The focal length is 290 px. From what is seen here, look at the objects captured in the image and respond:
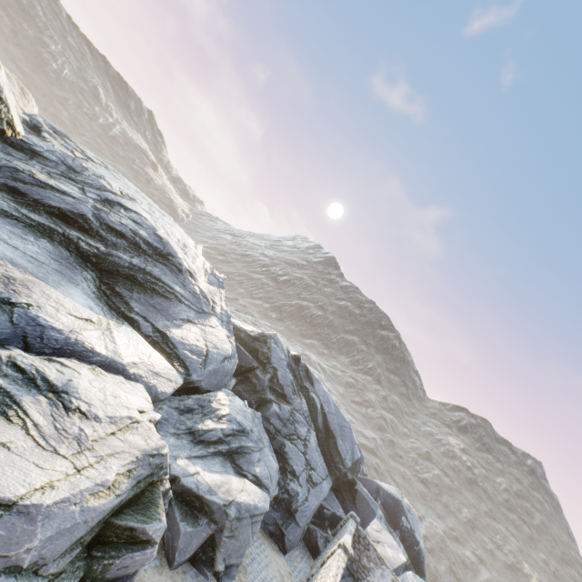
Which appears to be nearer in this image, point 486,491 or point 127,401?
point 127,401

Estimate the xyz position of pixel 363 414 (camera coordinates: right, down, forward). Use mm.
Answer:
(15752, 26849, 63406)

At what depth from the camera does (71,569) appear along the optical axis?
493 cm

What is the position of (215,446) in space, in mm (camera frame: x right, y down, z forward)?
(-3142, 6494, 12188)

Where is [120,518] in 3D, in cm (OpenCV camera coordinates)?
(-333, 446, 569)

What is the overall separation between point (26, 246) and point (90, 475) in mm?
8066

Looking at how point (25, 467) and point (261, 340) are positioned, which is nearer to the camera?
point (25, 467)

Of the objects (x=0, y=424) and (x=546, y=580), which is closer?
(x=0, y=424)

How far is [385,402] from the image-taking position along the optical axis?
256 feet

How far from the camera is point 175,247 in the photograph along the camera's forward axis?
52.6ft

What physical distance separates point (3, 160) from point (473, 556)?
70.9 meters

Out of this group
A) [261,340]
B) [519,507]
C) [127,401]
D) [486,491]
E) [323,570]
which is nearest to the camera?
[127,401]

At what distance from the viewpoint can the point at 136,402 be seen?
7.63m

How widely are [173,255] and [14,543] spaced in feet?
41.9

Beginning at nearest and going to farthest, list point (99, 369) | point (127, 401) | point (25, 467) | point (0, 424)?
point (25, 467) < point (0, 424) < point (127, 401) < point (99, 369)

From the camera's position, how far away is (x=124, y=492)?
18.4 feet

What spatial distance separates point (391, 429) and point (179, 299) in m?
67.3

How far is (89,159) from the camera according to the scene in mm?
17125

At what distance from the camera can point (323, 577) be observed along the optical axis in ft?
35.0

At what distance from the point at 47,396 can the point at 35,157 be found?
12.0 metres

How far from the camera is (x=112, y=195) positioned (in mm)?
14227

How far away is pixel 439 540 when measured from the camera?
4197cm

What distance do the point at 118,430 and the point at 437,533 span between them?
55382 millimetres
